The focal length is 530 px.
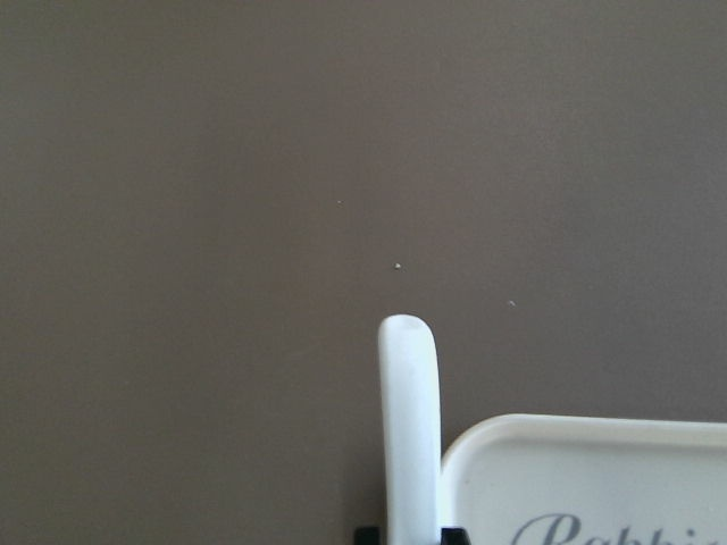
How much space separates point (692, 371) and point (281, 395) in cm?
16.8

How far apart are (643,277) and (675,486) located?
8.3 cm

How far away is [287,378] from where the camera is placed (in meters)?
0.23

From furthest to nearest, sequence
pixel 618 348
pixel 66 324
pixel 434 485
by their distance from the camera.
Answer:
pixel 66 324 → pixel 618 348 → pixel 434 485

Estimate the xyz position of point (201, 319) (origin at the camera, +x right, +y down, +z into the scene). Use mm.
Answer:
(-75, 22, 240)

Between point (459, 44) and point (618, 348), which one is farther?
point (459, 44)

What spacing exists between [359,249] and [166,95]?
138 millimetres

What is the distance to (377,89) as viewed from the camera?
0.27m

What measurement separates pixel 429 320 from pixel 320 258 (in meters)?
0.06

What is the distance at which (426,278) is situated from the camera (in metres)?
0.23

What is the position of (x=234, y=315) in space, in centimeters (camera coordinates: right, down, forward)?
(-5.9, 2.0, 23.9)

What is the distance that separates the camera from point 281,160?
260 millimetres

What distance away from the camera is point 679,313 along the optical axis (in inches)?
8.53

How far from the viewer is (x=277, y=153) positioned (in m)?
0.26

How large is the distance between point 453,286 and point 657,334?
0.278 ft

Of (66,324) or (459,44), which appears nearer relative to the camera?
(66,324)

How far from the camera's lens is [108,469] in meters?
0.23

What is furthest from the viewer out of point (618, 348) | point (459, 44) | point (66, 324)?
point (459, 44)

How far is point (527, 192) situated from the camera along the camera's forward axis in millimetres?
240

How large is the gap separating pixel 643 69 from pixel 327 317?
0.19 meters

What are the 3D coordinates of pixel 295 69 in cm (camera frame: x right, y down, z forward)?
(-3.6, -10.6, 27.6)

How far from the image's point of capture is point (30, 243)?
0.26 meters

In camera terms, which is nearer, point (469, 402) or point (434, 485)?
point (434, 485)
